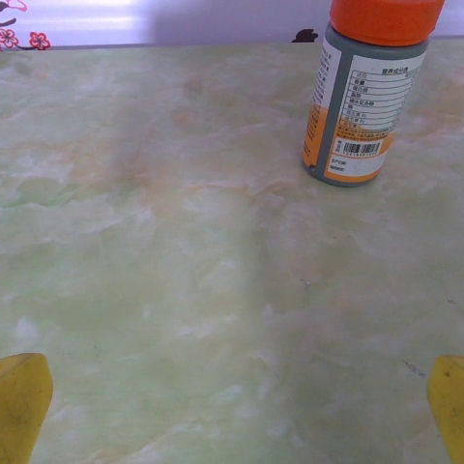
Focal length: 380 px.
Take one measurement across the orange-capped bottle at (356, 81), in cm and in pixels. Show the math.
Actual size ~ 4.8 cm
Edge pixels: (320, 69), (405, 98)
Apparent size = sqrt((405 - 320)**2 + (98 - 69)**2) = 90 px
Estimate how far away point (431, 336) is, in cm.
17.7
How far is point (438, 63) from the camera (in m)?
0.37
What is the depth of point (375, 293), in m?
0.19
